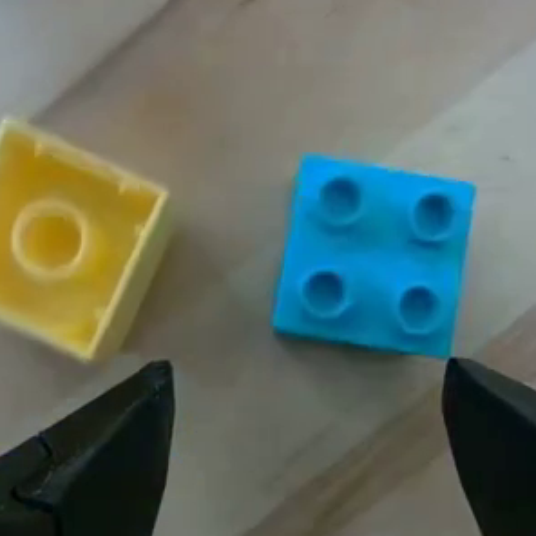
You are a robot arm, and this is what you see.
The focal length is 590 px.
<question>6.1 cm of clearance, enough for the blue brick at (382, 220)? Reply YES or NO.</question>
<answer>YES</answer>
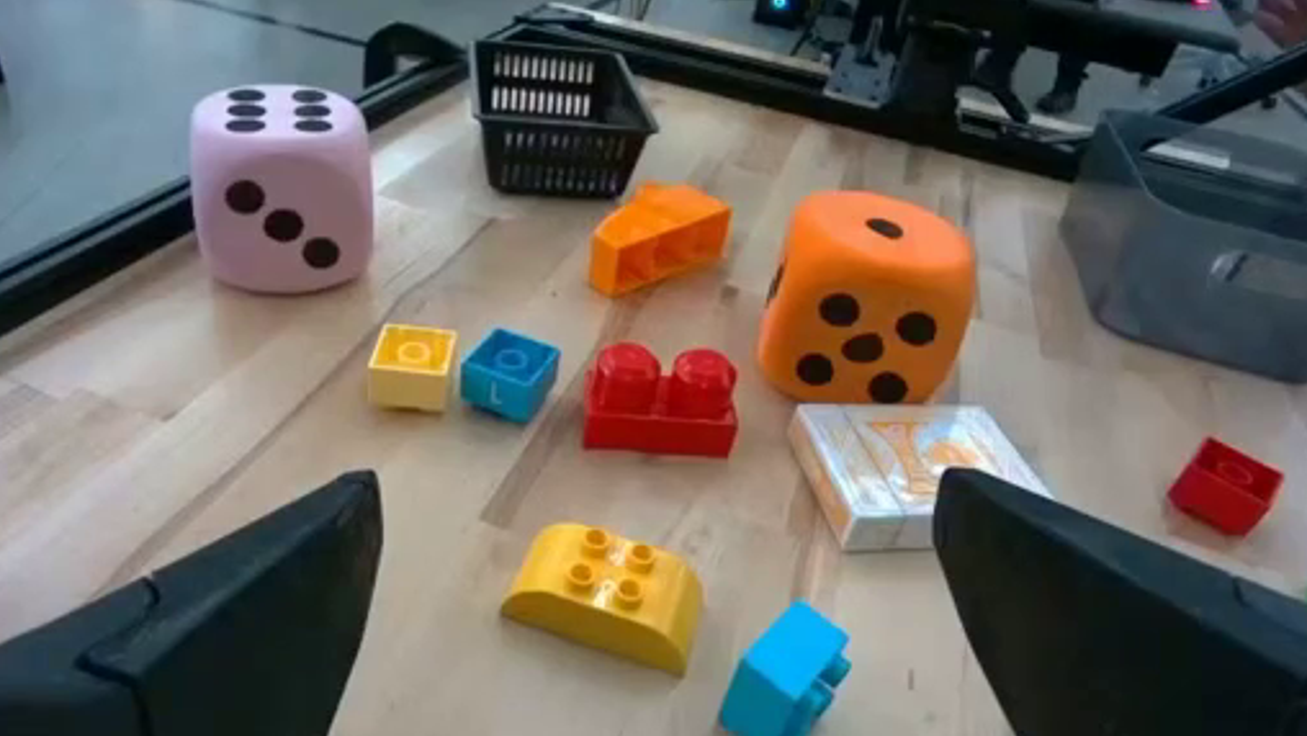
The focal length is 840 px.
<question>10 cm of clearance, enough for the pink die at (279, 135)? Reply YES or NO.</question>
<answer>YES</answer>
